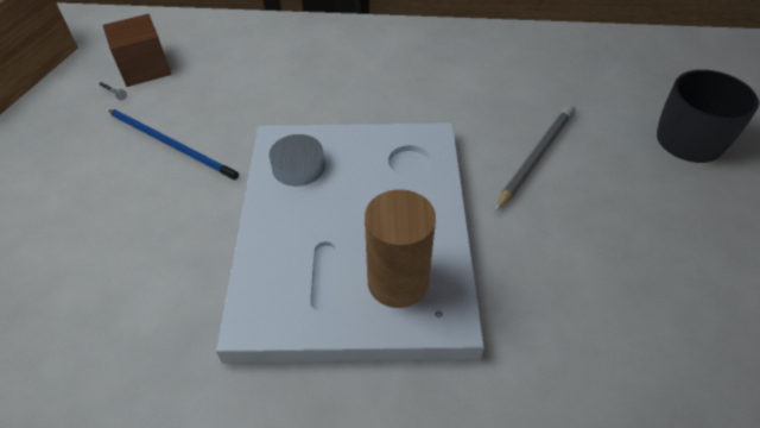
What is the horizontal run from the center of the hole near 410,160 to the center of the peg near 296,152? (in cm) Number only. 8.4
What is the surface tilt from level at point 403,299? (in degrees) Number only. 90
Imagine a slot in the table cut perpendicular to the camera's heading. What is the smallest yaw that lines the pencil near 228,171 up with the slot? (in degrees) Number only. 33
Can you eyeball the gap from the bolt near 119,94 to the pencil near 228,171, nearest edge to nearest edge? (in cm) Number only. 1.4
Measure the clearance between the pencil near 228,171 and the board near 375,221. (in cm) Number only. 1.1
